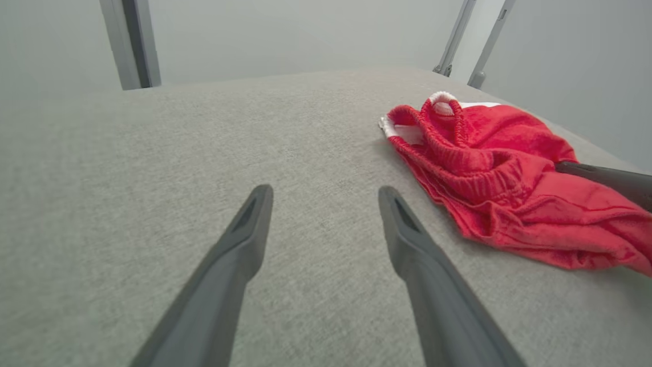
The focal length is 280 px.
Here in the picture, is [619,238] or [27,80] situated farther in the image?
[27,80]

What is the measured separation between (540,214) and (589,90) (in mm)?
946

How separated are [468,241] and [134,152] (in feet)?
0.739

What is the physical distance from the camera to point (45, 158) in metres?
0.172

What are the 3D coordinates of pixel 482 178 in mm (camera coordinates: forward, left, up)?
(174, -99, 3)

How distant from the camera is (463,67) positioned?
108.9cm

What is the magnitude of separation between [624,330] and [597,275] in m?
0.037

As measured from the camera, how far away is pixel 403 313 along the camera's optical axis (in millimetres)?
131

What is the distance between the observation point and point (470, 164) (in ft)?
0.595

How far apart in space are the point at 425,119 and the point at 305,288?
0.153 m

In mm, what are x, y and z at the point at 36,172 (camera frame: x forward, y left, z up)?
(163, 173, 7)

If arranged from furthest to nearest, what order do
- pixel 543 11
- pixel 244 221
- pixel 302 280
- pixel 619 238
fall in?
pixel 543 11, pixel 619 238, pixel 302 280, pixel 244 221

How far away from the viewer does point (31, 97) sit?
0.438 meters

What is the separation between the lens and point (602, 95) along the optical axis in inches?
29.61

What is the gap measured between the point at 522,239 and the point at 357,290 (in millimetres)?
111

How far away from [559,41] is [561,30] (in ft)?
0.102

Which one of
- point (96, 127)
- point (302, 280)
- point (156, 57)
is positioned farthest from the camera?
point (156, 57)

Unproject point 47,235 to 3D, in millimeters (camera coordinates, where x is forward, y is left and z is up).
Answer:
(132, 134, -25)

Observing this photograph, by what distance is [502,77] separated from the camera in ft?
3.202

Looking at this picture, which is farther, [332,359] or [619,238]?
[619,238]

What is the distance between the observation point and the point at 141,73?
52.7cm

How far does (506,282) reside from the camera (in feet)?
0.512

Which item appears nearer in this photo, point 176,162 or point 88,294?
point 88,294
